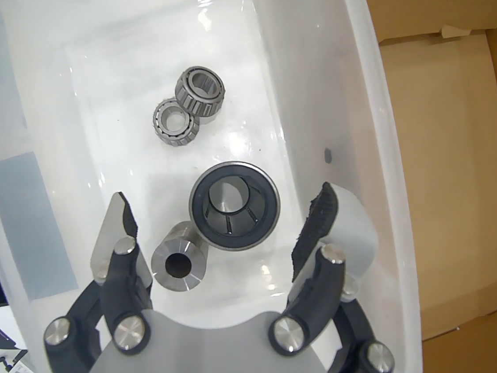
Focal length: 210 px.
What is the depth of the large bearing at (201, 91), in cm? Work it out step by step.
Physical size ~ 3.5 cm
Opposite edges: (178, 80), (222, 102)
Size in pixels = sqrt((222 - 178)**2 + (102 - 80)**2) = 49 px
Distance from the camera = focal length * physical size / size in pixels = 210 * 3.5 / 49 = 15.0 cm
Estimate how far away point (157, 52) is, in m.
0.17
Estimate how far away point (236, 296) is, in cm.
19.3
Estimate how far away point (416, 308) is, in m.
0.09
